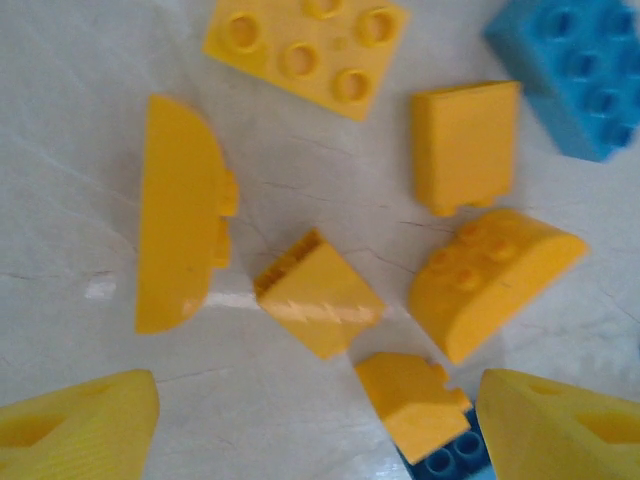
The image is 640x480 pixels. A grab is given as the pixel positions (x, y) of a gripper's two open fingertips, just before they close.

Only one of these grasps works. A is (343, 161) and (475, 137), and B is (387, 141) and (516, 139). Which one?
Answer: B

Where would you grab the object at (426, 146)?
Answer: [[384, 162], [519, 136]]

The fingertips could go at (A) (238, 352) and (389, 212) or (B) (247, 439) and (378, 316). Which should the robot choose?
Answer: A

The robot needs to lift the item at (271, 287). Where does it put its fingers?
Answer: [[265, 337], [372, 242]]

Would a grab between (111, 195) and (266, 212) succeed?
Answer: Yes

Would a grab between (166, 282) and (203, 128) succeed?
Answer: No

